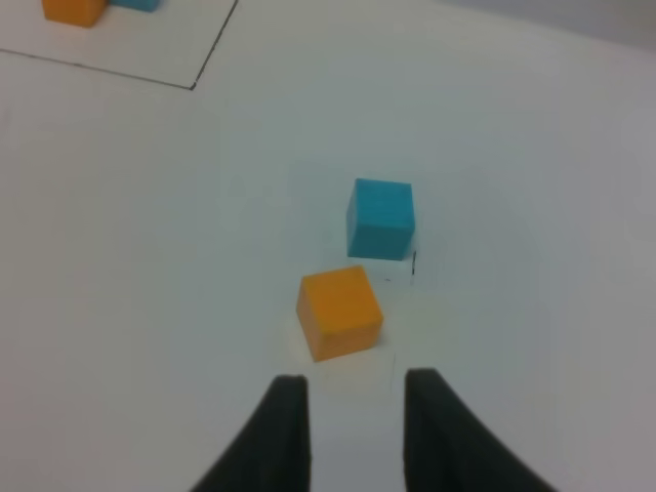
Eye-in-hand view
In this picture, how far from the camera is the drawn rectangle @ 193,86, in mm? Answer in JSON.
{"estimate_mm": 540}

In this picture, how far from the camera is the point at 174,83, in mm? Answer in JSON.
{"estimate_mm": 539}

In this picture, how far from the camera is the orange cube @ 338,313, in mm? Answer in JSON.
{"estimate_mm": 367}

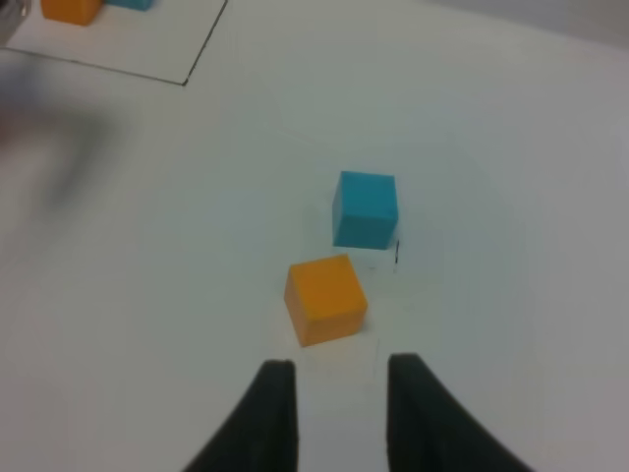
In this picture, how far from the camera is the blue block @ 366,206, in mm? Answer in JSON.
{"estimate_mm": 416}

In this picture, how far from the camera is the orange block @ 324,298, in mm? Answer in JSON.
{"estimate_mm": 368}

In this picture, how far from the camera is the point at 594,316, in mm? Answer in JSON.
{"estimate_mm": 437}

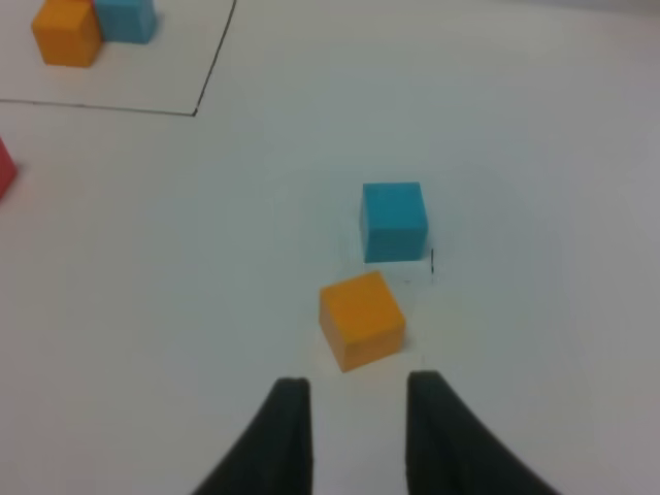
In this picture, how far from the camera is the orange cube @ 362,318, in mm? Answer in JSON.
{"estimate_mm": 369}

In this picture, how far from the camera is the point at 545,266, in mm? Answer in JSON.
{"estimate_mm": 444}

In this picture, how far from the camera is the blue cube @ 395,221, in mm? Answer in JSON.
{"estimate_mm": 414}

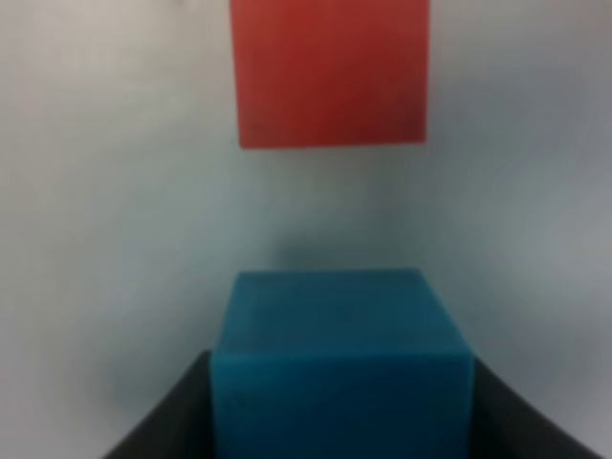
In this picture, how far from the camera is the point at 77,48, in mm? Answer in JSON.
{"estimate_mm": 147}

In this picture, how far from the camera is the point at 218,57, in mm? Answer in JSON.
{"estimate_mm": 152}

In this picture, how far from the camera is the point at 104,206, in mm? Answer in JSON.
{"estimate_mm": 157}

